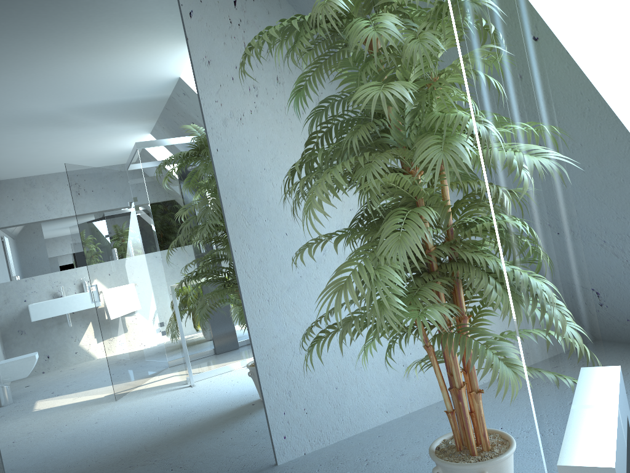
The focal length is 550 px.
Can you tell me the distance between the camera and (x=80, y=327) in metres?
2.33

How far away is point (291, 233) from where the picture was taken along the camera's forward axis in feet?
8.98

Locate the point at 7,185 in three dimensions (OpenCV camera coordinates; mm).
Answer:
(-1273, -210, 2260)

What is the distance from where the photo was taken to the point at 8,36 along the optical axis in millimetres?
2302

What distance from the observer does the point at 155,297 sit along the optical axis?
8.08ft

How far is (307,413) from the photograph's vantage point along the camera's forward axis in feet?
8.86

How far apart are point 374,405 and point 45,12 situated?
2.43 m

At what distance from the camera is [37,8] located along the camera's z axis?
2.35 meters

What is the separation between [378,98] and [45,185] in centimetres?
148

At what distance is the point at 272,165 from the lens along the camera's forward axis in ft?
8.93

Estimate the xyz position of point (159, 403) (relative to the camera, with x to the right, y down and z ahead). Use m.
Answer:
(-0.69, 0.75, 2.44)

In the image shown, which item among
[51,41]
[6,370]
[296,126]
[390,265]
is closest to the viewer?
[390,265]

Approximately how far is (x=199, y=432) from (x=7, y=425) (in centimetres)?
78

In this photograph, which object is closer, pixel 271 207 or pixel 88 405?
pixel 88 405

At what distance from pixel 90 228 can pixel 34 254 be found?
9.6 inches

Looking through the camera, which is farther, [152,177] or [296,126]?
[296,126]

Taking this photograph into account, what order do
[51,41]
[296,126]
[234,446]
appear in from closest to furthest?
[51,41] < [234,446] < [296,126]

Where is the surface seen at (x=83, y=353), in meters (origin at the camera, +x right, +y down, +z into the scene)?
(-0.99, 0.50, 2.33)

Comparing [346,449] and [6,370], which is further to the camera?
[346,449]

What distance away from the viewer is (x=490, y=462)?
66.2 inches

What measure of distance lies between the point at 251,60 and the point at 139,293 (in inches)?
49.3

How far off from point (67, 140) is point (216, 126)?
2.18 ft

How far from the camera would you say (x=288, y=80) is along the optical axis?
2.79m
